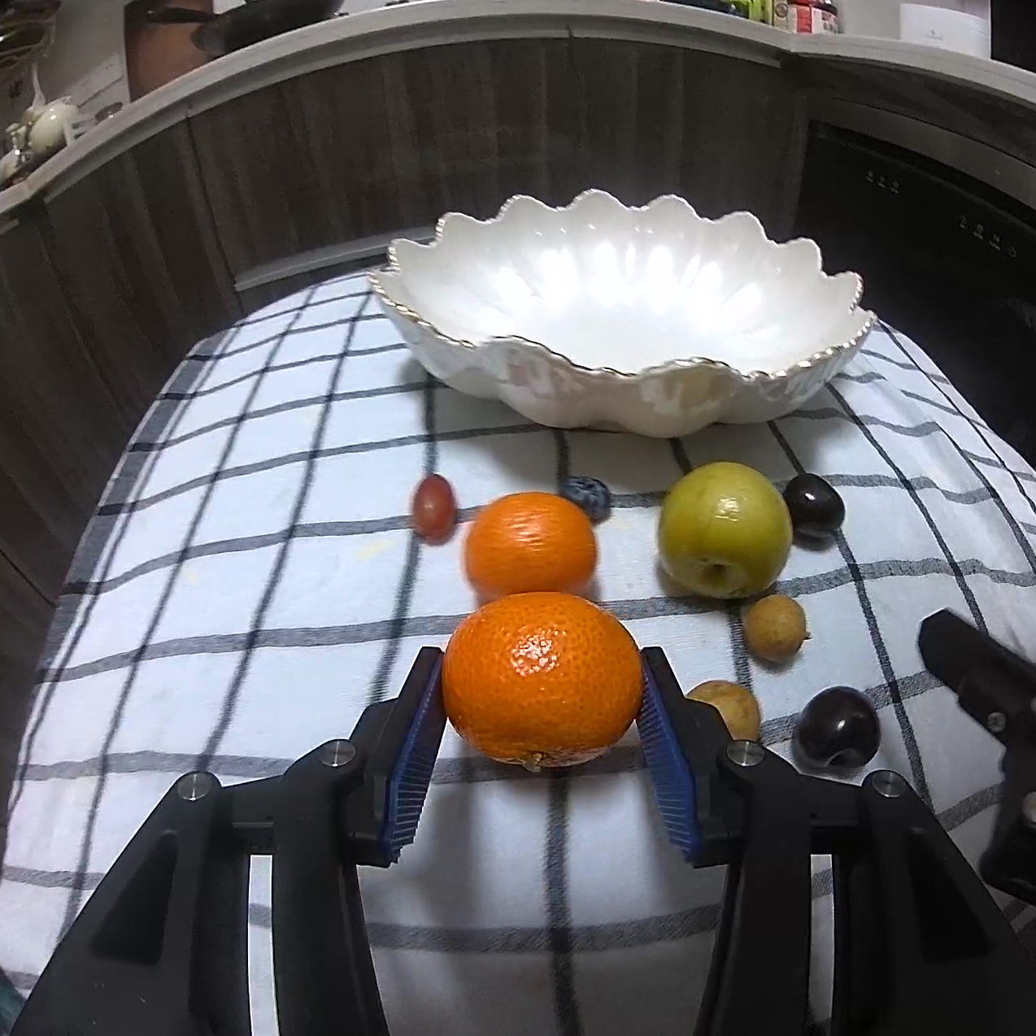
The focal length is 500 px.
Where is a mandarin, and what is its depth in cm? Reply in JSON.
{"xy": [543, 677], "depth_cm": 9.3}
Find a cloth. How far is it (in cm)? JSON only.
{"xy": [254, 589], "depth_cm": 18.3}
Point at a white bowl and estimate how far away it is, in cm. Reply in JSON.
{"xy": [660, 322], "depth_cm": 30.2}
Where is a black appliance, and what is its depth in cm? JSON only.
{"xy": [886, 204], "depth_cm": 45.1}
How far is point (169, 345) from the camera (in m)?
0.689
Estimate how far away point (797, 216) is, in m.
0.656
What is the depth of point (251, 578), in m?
0.186
